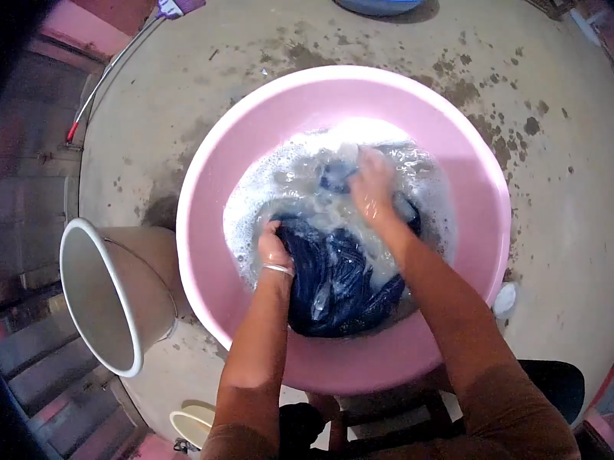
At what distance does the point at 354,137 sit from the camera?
17.66 inches

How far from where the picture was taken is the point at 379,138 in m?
0.431

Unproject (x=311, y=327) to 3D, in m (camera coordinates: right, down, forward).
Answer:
(0.006, 0.185, 0.424)

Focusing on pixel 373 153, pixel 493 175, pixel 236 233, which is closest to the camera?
pixel 493 175

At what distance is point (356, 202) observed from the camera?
0.414 m

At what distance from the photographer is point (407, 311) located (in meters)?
0.460

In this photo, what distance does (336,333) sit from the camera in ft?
1.442

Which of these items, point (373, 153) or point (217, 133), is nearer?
point (217, 133)

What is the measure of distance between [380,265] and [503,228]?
259mm

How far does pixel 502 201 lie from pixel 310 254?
36.3 cm

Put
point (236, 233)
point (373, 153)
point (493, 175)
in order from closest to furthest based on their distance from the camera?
1. point (493, 175)
2. point (373, 153)
3. point (236, 233)

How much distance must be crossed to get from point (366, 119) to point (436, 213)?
0.236 m

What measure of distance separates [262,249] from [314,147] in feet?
0.757

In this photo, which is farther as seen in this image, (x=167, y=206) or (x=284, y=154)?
(x=167, y=206)

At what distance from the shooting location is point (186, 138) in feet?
1.931

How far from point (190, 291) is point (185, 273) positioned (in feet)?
0.103

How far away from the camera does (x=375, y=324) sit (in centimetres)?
45.0

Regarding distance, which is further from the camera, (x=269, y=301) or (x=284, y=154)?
(x=284, y=154)

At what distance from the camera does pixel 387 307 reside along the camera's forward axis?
449 mm

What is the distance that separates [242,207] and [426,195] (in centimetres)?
37.5

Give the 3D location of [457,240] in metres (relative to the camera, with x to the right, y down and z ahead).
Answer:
(0.303, 0.021, 0.408)

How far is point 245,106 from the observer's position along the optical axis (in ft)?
1.100

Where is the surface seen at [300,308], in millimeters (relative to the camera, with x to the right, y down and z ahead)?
(-14, 144, 421)
